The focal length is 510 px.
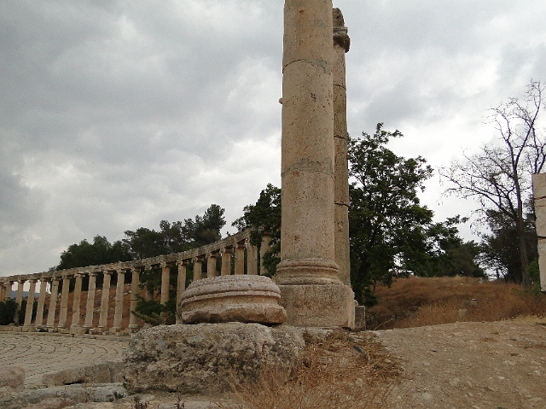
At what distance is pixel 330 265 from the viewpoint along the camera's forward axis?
10516 millimetres

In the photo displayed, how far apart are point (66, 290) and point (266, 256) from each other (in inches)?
1180

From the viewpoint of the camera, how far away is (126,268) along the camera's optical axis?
41.5 metres

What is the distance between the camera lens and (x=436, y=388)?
6570mm

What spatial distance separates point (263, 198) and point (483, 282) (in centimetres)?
2506

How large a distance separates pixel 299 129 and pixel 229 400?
22.4 feet

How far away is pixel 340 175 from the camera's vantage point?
14.9 metres

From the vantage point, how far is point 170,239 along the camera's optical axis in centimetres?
7900

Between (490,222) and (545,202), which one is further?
(490,222)

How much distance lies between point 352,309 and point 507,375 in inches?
151

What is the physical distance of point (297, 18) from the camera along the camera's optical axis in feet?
39.4

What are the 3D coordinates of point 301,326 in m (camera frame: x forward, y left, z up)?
(9.73, -0.55, -2.34)

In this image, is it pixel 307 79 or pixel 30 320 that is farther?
pixel 30 320

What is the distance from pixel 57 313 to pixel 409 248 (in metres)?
51.3

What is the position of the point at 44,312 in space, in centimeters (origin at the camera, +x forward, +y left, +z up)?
(5803, 2613, -1231)

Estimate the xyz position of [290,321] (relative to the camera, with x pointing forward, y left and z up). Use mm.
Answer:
(9875, -341, -2277)

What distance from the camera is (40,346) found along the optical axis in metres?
26.1

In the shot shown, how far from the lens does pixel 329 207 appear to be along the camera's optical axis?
1084 cm

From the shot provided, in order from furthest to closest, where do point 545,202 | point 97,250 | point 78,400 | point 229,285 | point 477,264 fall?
point 97,250 > point 477,264 > point 545,202 > point 229,285 > point 78,400

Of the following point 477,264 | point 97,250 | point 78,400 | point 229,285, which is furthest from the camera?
point 97,250

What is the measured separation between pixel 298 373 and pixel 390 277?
58.0 ft

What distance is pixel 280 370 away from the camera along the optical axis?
6520mm
